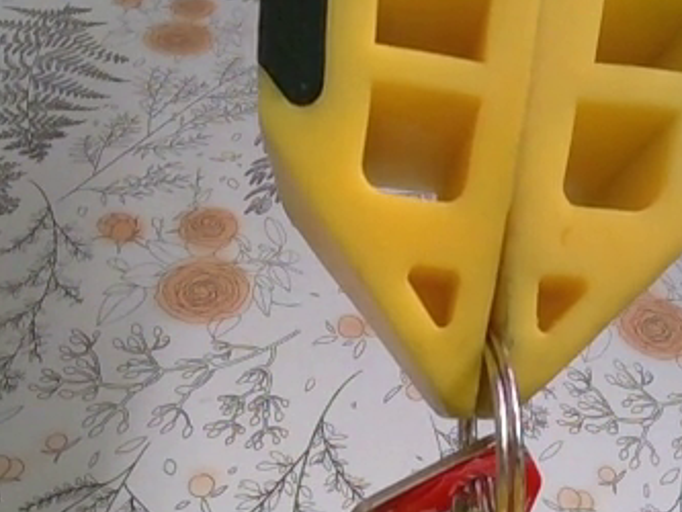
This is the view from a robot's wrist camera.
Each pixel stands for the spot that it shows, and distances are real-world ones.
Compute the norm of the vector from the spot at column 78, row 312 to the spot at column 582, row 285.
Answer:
around 294 mm
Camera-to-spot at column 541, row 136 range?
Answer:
around 76 mm
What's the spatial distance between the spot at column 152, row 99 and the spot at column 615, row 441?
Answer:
around 306 mm
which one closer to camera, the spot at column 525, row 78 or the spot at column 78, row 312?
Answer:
the spot at column 525, row 78
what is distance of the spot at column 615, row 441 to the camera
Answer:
around 302 mm
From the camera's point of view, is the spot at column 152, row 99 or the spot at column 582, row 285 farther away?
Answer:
the spot at column 152, row 99
